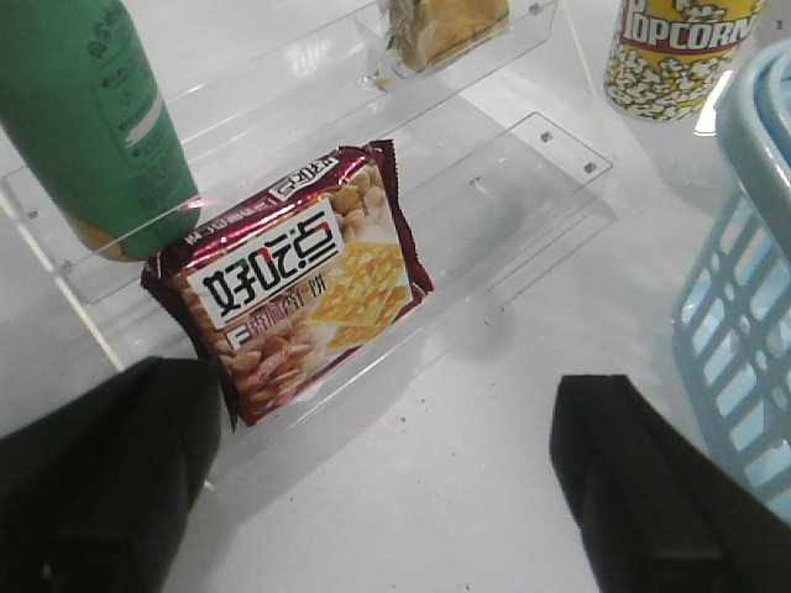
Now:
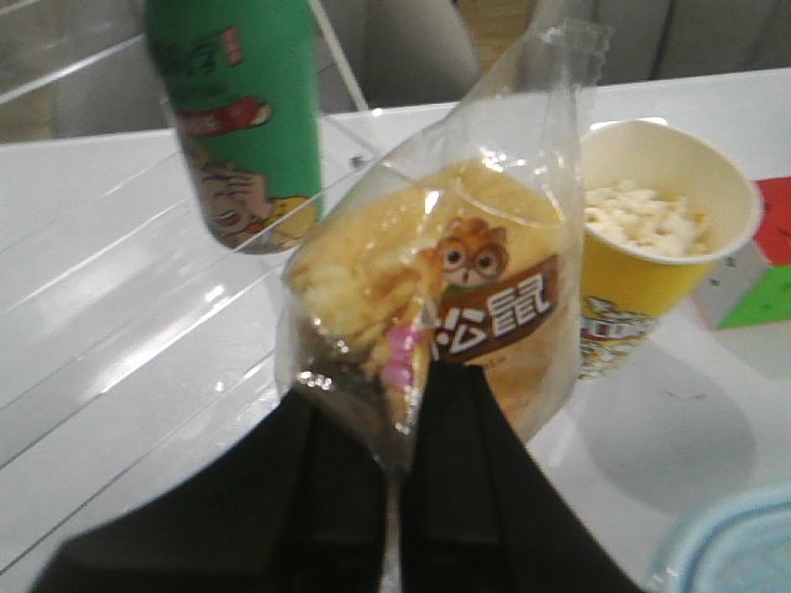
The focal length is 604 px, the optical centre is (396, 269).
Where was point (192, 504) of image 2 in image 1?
on the gripper
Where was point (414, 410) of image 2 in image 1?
out of view
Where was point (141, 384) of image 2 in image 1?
[259, 94]
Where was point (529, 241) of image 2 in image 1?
out of view
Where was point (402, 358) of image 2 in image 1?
out of view
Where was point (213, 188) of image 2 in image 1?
out of view
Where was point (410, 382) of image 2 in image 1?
out of view
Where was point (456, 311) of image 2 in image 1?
out of view
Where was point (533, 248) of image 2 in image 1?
out of view
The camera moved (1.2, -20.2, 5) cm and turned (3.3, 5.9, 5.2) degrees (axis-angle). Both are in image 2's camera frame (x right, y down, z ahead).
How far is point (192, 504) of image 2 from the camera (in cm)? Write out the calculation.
In image 1: it moves with the camera, so can't triangulate
Depth ~ 7.2 cm
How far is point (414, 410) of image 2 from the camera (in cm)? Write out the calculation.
In image 1: out of view, so can't triangulate
Depth ~ 9.2 cm
